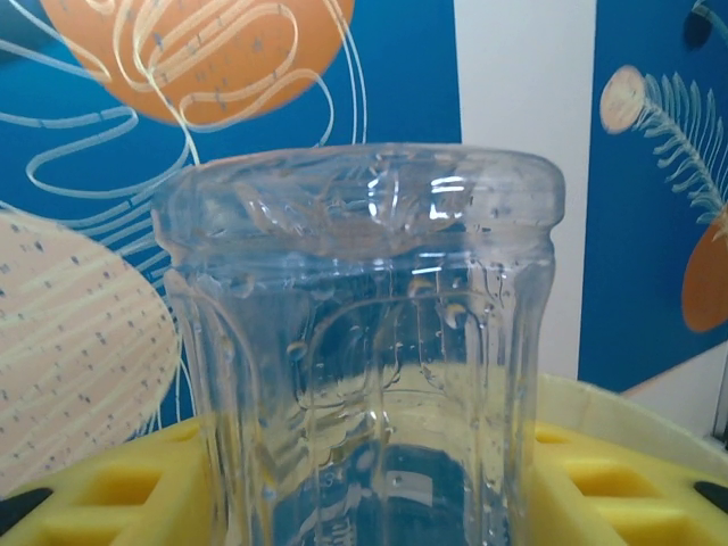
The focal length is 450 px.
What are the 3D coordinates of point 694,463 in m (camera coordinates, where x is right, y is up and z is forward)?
(0.152, -0.088, 0.204)

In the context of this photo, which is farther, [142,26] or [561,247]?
[561,247]

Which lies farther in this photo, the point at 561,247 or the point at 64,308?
the point at 561,247

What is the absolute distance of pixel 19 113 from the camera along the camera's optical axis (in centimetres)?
21.7

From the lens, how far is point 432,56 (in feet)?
0.954

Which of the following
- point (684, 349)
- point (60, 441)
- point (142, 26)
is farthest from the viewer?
point (684, 349)

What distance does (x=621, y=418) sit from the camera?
234mm

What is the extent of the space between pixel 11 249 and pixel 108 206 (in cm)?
5.2

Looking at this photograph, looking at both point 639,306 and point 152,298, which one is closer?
point 152,298

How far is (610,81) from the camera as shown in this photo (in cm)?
35.4

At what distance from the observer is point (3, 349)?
0.795ft

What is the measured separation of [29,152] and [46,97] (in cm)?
2.9

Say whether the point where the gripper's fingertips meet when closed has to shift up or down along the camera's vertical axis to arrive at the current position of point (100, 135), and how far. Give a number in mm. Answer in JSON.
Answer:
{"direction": "up", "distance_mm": 107}

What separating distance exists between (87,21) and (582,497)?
10.87 inches

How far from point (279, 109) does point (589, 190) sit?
26.9 centimetres

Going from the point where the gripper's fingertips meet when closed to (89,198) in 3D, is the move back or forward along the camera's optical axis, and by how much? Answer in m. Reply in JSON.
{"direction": "forward", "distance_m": 0.145}

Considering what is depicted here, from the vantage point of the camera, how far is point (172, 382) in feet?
0.936

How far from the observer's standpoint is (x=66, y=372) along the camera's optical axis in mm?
258

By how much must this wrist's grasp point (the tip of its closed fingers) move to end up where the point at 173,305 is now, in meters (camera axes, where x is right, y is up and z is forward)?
(-0.117, 0.015, 0.175)

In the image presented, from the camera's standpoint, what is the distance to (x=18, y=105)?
0.709 feet

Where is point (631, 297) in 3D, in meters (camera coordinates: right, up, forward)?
(0.267, -0.025, 0.444)

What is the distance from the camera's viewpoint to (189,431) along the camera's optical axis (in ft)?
0.275

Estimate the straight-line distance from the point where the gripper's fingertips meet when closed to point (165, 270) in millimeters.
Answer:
211

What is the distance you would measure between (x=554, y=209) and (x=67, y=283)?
0.338 metres

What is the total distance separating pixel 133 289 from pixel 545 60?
32.1 cm

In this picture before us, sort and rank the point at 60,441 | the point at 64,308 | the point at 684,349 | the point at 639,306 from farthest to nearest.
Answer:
the point at 684,349 > the point at 639,306 > the point at 60,441 > the point at 64,308

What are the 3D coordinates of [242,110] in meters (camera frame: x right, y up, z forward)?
(-0.070, 0.093, 0.256)
